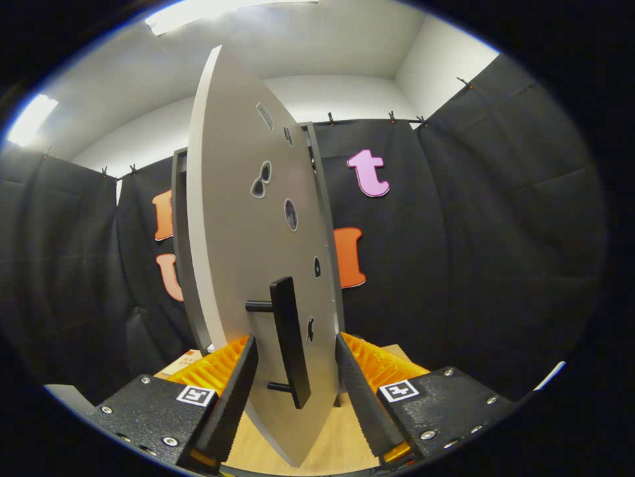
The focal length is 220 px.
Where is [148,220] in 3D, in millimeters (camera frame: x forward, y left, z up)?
(880, 875, 118)

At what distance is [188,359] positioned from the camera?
59.9 centimetres

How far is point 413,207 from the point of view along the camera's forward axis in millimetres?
1004

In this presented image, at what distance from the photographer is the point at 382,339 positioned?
0.974m

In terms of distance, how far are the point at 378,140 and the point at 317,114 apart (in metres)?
0.456

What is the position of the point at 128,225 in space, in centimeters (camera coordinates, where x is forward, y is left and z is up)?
(85.5, 102.6, 9.8)

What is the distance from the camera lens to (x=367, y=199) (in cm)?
104.4

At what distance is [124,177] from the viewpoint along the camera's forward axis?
2.928 feet

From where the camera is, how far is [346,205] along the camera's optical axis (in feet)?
3.452

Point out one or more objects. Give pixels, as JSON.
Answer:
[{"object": "small cardboard box", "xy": [186, 361]}]

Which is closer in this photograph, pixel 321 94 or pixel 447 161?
pixel 447 161

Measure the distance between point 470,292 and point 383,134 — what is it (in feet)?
3.466

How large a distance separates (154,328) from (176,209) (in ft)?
2.935

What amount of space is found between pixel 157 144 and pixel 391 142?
153.0cm

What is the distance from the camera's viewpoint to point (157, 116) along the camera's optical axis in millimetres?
1118

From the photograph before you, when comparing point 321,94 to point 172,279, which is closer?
point 172,279

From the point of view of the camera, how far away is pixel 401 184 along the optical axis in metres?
1.027

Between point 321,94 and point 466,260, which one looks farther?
point 321,94
